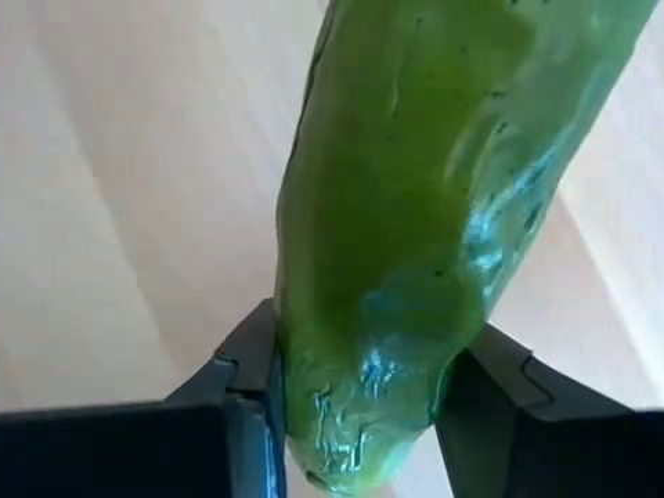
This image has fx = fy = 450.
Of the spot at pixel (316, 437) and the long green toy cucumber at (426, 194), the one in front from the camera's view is the long green toy cucumber at (426, 194).
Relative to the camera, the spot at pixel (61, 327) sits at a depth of 13.6 cm.
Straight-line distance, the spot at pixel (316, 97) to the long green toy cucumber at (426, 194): 2.1 cm.
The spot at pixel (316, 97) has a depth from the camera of 6.4 cm.
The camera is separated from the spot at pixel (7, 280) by 13.6 cm.
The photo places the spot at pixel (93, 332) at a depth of 13.7 cm.
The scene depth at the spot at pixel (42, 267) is 13.8 cm.
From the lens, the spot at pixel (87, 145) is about 14.3 cm away.
